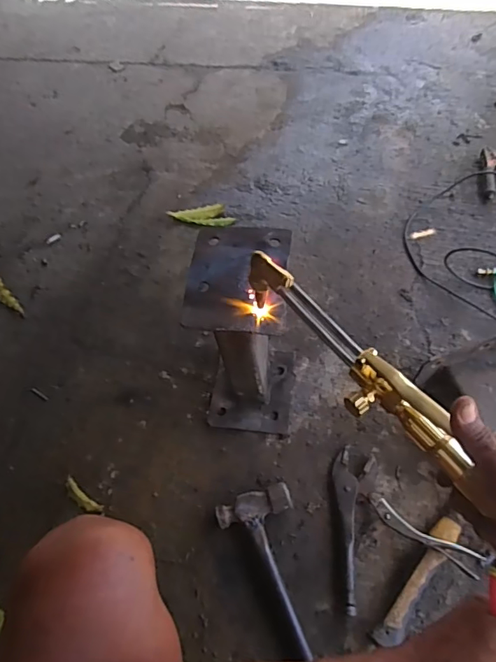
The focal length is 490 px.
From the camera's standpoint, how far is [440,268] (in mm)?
873

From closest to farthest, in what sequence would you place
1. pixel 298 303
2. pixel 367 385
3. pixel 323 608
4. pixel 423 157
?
pixel 367 385 < pixel 298 303 < pixel 323 608 < pixel 423 157

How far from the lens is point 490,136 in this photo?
1029mm

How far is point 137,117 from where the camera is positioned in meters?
1.142

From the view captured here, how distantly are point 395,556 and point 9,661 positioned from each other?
18.79 inches

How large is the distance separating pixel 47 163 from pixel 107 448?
2.244 ft

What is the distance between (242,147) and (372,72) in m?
0.396

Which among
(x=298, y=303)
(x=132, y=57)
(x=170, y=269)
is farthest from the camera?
(x=132, y=57)

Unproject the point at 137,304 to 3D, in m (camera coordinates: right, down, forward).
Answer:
(-0.200, -0.049, 0.879)

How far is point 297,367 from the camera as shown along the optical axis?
790mm

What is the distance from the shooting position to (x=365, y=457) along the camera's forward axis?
0.702 m

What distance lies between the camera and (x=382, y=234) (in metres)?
0.929

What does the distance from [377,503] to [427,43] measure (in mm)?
1140

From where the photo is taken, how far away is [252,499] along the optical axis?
667mm

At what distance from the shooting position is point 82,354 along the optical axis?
82.7cm

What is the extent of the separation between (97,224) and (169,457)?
1.650 ft

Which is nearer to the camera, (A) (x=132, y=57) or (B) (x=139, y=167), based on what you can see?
(B) (x=139, y=167)

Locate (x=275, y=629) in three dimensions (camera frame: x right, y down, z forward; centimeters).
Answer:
(3.4, 36.5, 60.3)

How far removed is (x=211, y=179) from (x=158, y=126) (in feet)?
0.726

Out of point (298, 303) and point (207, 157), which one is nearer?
point (298, 303)

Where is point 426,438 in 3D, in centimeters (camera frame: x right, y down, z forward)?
(14.8, 8.9, 40.4)

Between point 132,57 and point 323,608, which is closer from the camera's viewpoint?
point 323,608

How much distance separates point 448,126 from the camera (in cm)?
106.2
